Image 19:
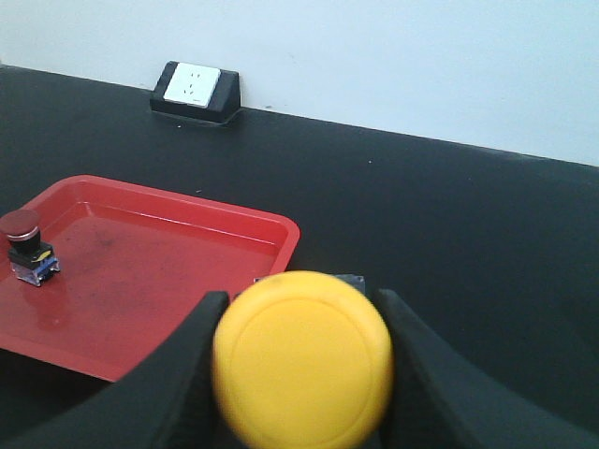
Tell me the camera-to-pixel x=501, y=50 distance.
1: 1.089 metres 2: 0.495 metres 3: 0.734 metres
3
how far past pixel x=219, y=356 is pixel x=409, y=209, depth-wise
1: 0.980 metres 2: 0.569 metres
2
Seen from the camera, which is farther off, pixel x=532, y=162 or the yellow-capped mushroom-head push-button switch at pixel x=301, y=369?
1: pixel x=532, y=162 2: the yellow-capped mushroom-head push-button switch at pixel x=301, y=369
1
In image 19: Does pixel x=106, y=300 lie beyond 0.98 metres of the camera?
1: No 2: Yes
1
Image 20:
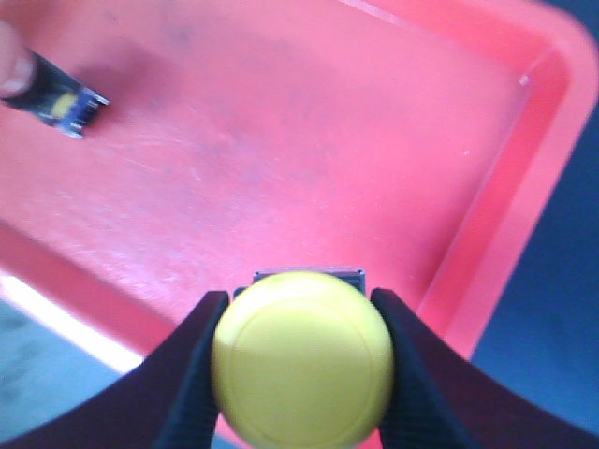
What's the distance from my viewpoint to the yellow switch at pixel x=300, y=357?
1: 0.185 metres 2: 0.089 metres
2
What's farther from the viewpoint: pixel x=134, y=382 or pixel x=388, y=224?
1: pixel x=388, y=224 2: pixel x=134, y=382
1
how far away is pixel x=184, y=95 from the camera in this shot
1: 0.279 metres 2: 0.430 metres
1
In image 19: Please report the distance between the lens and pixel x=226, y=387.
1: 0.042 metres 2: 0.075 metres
2
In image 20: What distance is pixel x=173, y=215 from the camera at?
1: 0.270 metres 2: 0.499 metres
1
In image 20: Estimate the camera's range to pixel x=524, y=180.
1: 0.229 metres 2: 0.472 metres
1
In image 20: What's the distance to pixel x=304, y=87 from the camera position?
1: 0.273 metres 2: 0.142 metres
1
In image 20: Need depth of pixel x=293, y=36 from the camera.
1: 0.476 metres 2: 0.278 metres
2
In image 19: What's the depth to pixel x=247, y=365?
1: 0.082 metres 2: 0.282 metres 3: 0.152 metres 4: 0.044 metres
1
